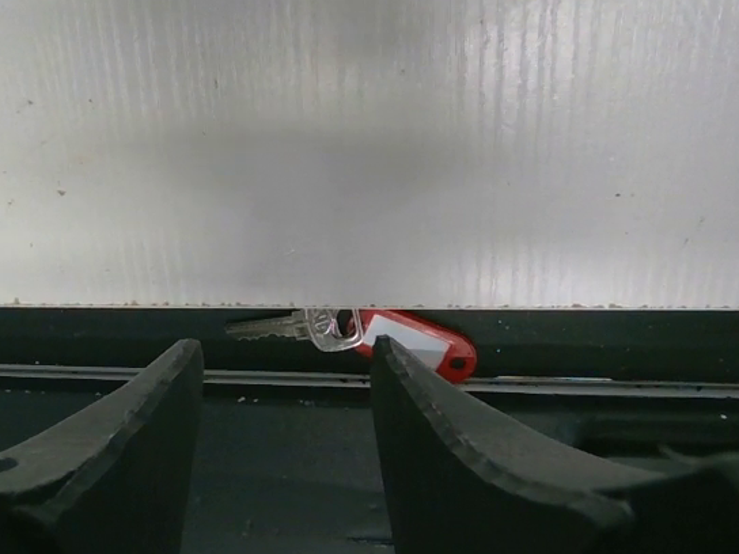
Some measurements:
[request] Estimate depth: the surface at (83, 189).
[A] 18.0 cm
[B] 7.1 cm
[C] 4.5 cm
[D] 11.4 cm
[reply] [A]
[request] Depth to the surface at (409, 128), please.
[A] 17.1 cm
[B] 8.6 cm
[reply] [A]
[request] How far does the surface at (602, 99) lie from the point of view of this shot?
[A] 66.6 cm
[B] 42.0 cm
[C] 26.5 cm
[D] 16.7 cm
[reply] [D]
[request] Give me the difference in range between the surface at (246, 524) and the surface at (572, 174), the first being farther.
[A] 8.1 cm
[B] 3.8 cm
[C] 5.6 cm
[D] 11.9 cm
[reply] [C]
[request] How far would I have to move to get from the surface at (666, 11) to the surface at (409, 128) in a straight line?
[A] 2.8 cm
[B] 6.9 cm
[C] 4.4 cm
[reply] [B]
